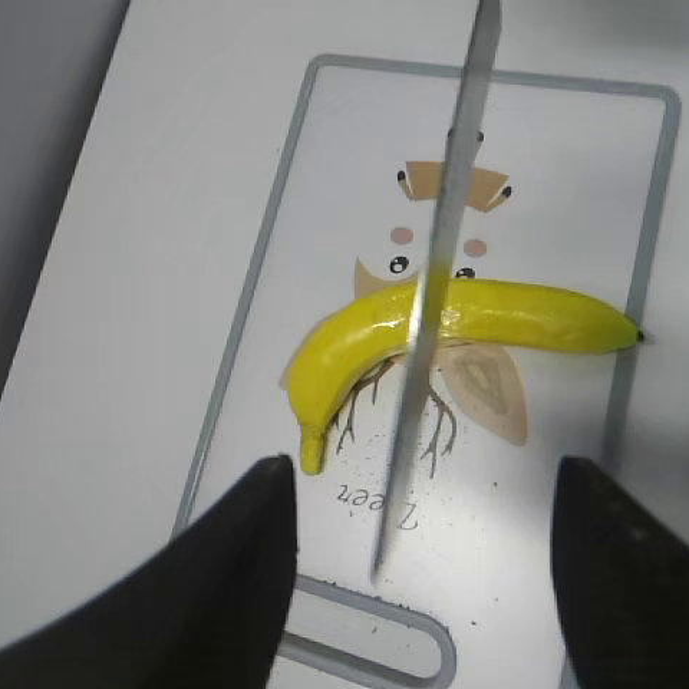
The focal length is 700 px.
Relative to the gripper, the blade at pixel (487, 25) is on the right.
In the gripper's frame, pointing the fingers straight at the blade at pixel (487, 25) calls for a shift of 40 millimeters to the right and 91 millimeters up.
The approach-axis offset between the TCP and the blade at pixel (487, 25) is 344 millimeters.
